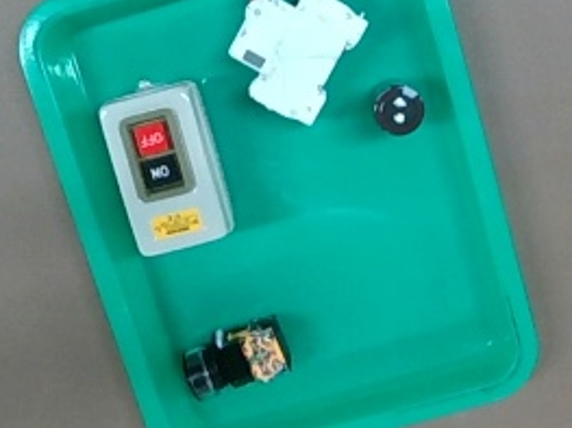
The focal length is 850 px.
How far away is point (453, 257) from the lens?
1.849 feet

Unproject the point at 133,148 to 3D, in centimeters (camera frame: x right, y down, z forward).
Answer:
(-9.0, -4.0, 50.5)

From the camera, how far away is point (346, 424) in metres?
0.571

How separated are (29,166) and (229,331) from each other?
0.172 m

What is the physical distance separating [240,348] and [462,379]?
14.9cm

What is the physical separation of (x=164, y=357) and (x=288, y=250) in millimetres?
109

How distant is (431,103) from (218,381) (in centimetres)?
22.8

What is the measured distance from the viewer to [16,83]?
55.1cm

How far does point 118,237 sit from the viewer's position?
0.550 m

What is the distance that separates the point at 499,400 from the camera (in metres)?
0.589

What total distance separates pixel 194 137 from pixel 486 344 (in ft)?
0.792

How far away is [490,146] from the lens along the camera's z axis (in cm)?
54.7

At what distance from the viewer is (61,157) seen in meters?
0.533

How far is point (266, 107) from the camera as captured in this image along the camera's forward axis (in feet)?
1.687

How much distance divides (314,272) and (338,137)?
0.304ft

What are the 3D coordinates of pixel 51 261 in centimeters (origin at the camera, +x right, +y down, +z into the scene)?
(-15.7, 3.1, 57.8)

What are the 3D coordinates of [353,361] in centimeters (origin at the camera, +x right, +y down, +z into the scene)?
(4.7, 10.0, 58.5)

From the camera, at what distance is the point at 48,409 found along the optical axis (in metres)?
0.604
